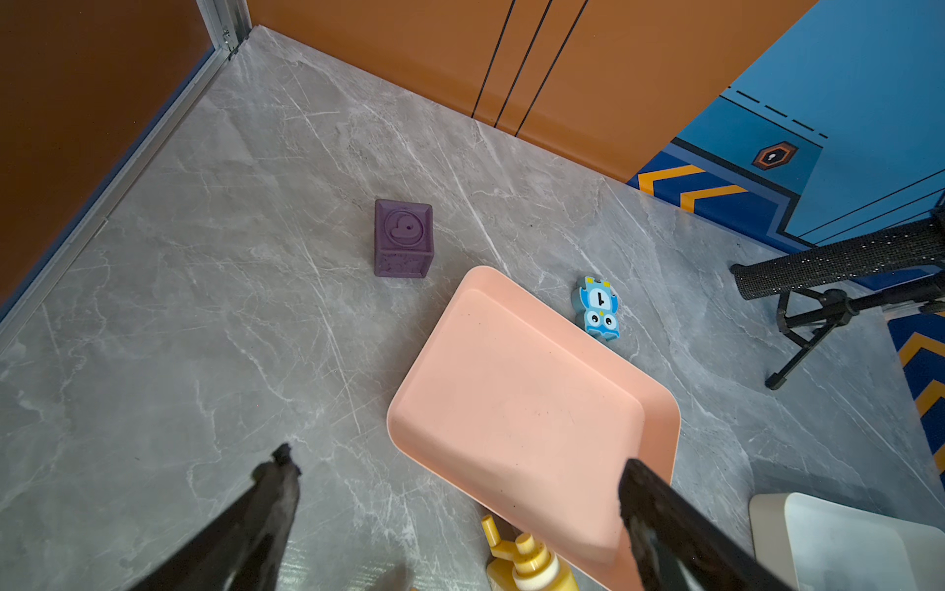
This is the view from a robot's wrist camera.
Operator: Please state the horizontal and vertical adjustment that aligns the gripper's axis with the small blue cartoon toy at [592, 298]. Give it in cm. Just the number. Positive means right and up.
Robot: (15.5, -9.9)
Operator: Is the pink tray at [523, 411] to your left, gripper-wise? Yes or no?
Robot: no
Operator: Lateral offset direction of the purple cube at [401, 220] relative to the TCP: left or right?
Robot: left
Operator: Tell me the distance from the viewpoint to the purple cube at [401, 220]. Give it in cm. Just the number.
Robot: 32.0
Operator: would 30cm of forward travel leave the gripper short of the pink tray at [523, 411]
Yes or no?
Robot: no
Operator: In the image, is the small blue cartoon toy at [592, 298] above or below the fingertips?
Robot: above
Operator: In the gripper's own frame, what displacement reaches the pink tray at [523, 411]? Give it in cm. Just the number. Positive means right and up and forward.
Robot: (6.3, -17.1, 19.0)
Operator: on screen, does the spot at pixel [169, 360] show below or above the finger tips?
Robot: above
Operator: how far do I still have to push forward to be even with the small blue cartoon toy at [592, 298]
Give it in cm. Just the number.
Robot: 28.7
